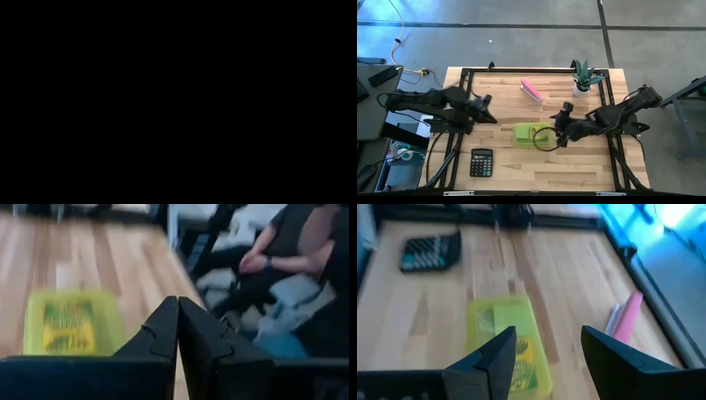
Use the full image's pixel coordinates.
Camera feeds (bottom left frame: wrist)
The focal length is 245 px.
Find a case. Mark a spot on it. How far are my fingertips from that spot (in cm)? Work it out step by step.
Where the fingertips would meet: at (181, 309), depth ~ 11.0 cm
Case: at (71, 322), depth ~ 42.3 cm
Forward = object depth - fingertip depth = 42.3 - 11.0 = 31.3 cm
Right of the fingertips ~ -16.3 cm
Down from the fingertips ~ 7.8 cm
Total distance = sqrt(forward**2 + right**2 + down**2) = sqrt(31.3**2 + (-16.3)**2 + 7.8**2) = 36.1 cm
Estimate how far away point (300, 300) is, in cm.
83.4
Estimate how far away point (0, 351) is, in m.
0.35
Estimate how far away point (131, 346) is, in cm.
6.4
